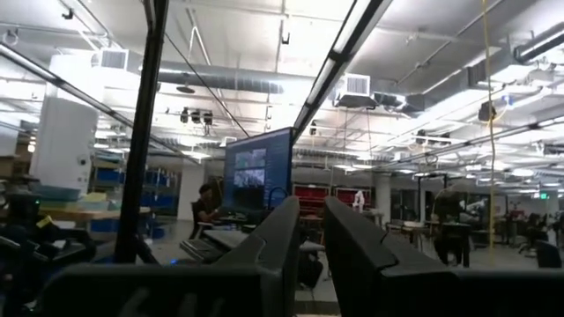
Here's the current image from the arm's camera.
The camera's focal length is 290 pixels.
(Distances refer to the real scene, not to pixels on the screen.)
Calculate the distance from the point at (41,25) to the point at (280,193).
around 4016 mm
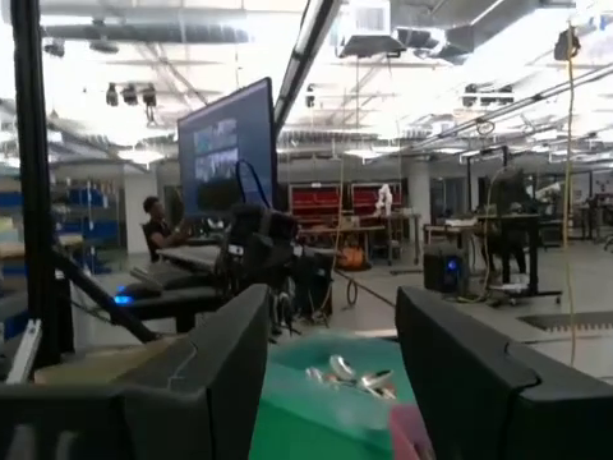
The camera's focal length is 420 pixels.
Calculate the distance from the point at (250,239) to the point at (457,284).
around 4523 mm
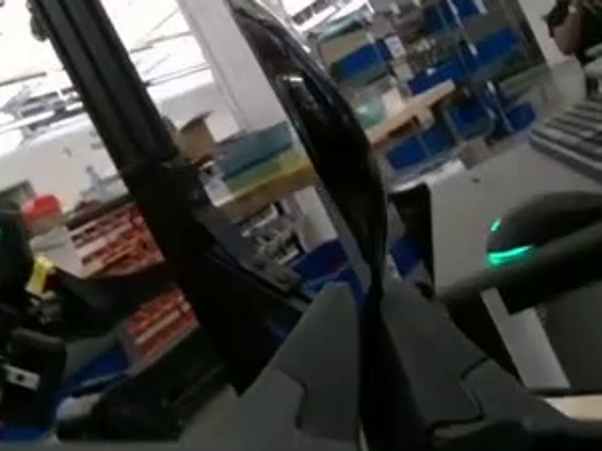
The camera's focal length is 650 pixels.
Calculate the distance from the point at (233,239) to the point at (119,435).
around 275 mm
